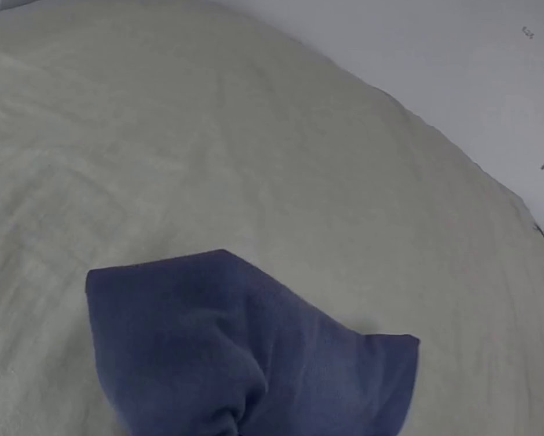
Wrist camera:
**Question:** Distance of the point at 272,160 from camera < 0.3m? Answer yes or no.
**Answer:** no

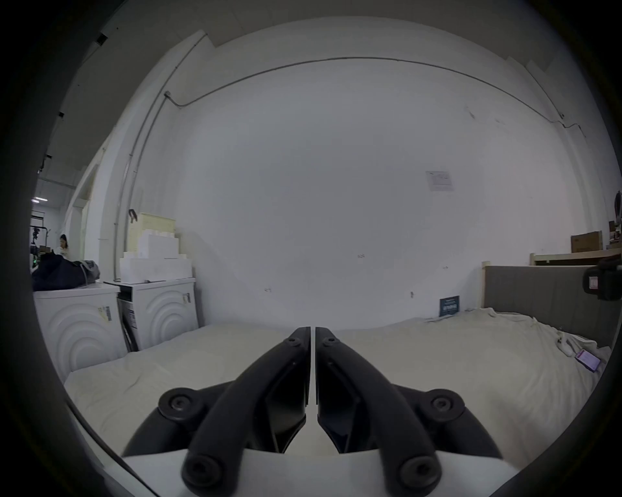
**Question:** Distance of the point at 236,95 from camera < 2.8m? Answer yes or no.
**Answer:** yes

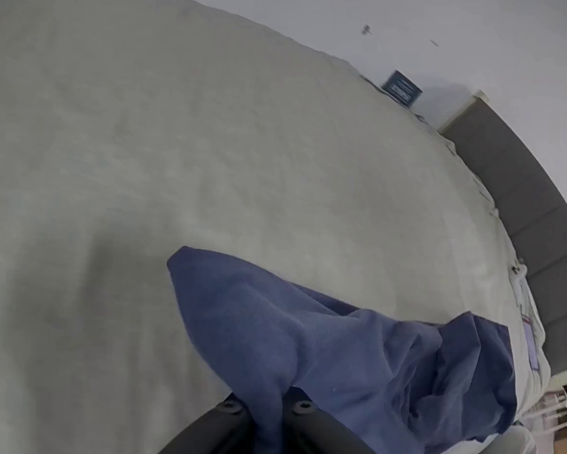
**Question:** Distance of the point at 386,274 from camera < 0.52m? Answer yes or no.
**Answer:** yes

